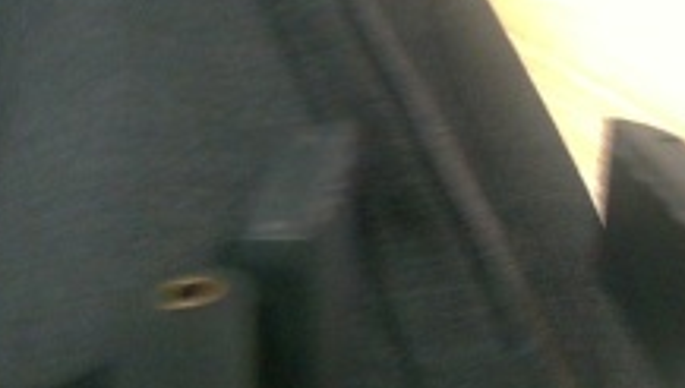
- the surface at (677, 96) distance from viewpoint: 153 mm
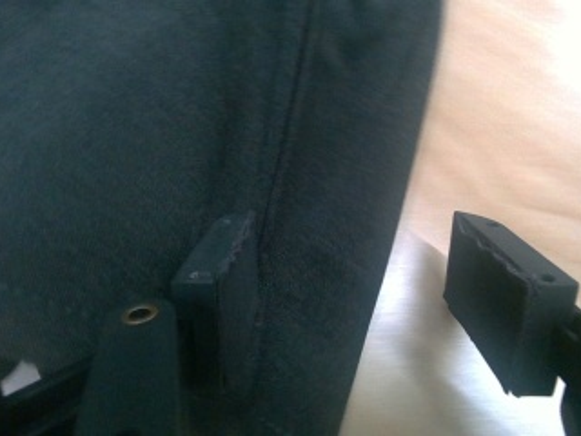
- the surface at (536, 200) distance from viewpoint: 130 mm
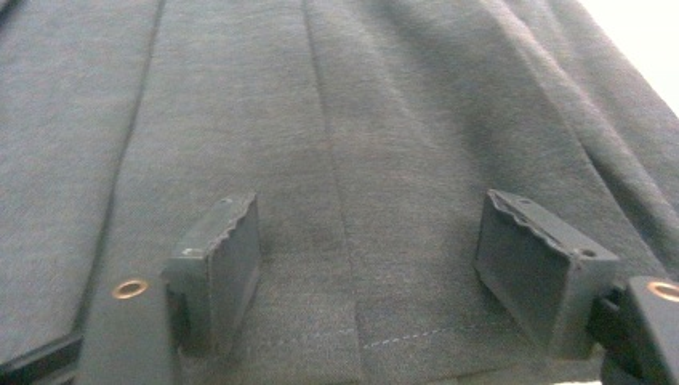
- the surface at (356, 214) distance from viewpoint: 115 mm
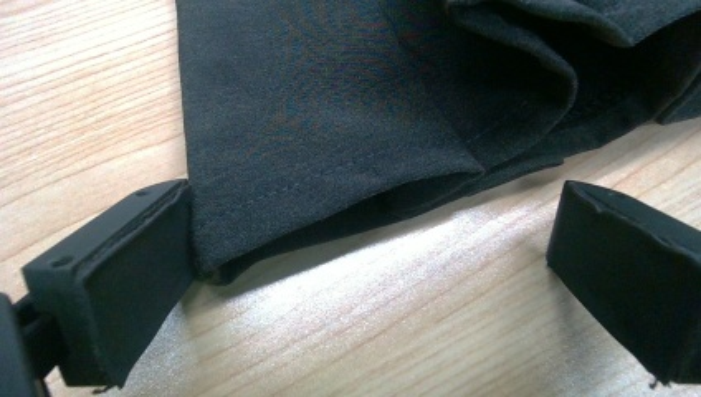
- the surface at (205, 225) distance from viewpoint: 85 mm
